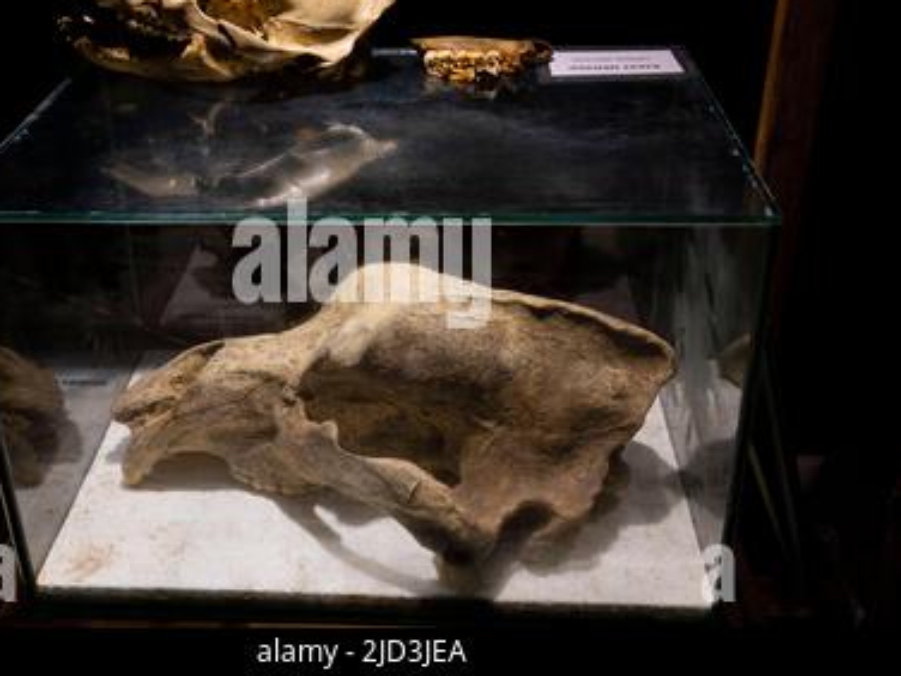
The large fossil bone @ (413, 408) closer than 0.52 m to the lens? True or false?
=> False.
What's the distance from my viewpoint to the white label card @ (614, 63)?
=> 1.34 m.
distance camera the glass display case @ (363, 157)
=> 1.21 m.
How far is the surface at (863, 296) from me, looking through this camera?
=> 1.44 m.
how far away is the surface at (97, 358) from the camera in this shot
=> 1.42 m.
